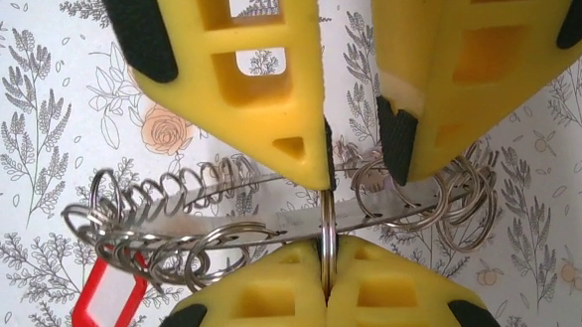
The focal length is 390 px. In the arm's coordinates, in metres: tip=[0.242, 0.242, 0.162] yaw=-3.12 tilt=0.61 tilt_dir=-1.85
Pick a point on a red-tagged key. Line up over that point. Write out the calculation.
Red-tagged key: at (93, 313)
Going straight down, the gripper lands at: (273, 204)
Gap right in the image: about -0.067 m
Gap up in the image: about -0.024 m
Image right, in the arm's axes = (cos(yaw), sin(yaw)) = (cos(-3.12), sin(-3.12)) = (-1.000, -0.022)
Image up, in the arm's axes = (-sin(yaw), cos(yaw)) = (0.022, -1.000)
Move = gap right * image right + gap up * image up = -0.067 * (-1.000, -0.022) + (-0.024) * (0.022, -1.000) = (0.066, 0.025) m
Goal = tip + move = (0.242, 0.242) + (0.066, 0.025) = (0.308, 0.267) m
Length of the move = sqrt(0.066^2 + 0.025^2) = 0.071 m
Lined up to begin with (within 0.02 m)? 0.071 >= 0.02, so no
